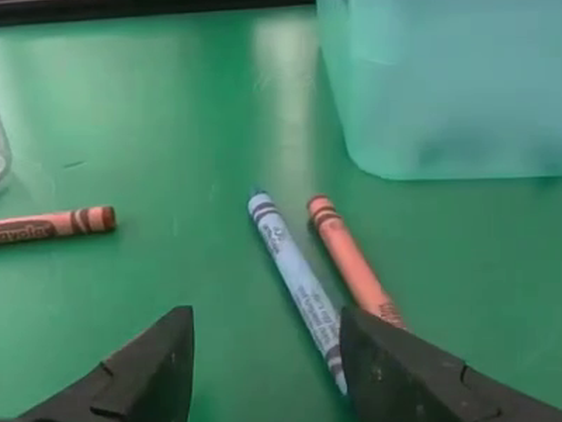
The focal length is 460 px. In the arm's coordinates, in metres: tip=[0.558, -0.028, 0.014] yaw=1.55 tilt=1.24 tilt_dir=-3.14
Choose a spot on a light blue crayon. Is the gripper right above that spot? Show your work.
Light blue crayon: at (294, 277)
Where the gripper would land: (270, 360)
Offset right in the picture ≈ 0.009 m
Offset up in the picture ≈ 0.023 m
Picture right, in the arm's axes = (cos(yaw), sin(yaw)) = (cos(1.55), sin(1.55)) = (0.021, 1.000)
Picture up, in the arm's axes = (-sin(yaw), cos(yaw)) = (-1.000, 0.021)
Move = offset right × picture right + offset up × picture up = 0.009 × (0.021, 1.000) + 0.023 × (-1.000, 0.021) = (-0.023, 0.009) m
New position = tip + move = (0.558, -0.028) + (-0.023, 0.009) = (0.535, -0.019) m
Length of the move = √((-0.023)² + 0.009²) = 0.025 m
Lined up (within 0.02 m)? 0.025 ≥ 0.02, so no
